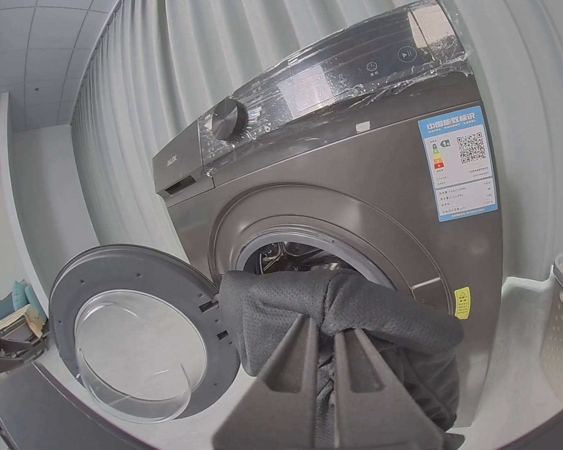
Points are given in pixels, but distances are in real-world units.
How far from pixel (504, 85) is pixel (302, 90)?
0.769 m
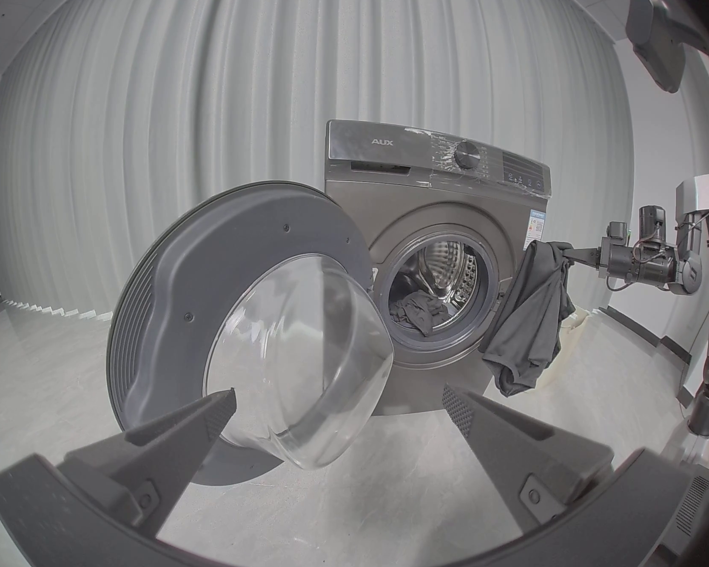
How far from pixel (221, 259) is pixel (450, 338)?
0.615 m
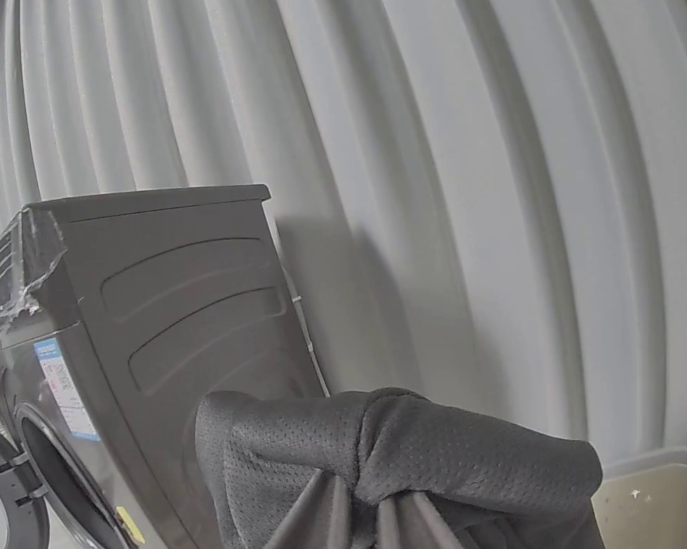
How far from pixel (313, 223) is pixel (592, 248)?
0.559 m
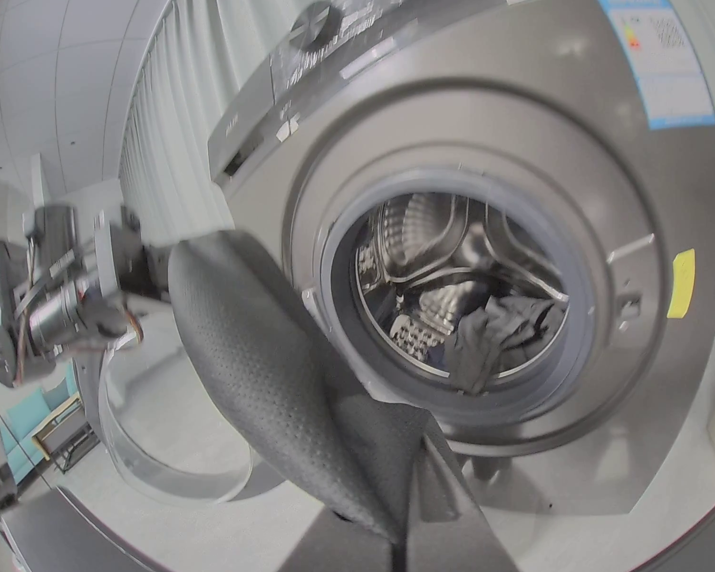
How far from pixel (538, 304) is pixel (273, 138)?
0.503 m
